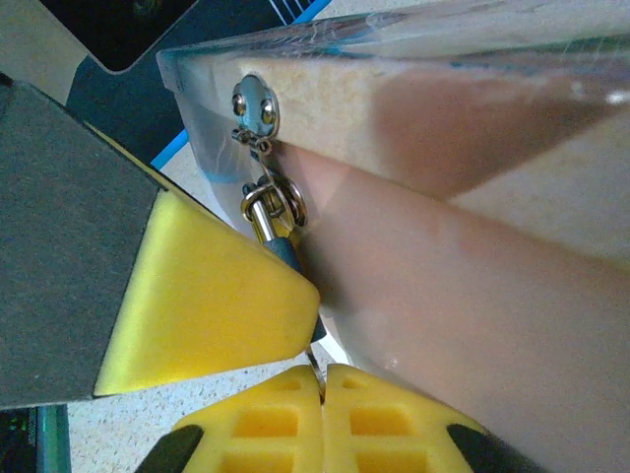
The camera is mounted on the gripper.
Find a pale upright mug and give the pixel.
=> can't see any pale upright mug
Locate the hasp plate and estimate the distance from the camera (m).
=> <255, 104>, 0.080 m
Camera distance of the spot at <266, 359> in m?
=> 0.074
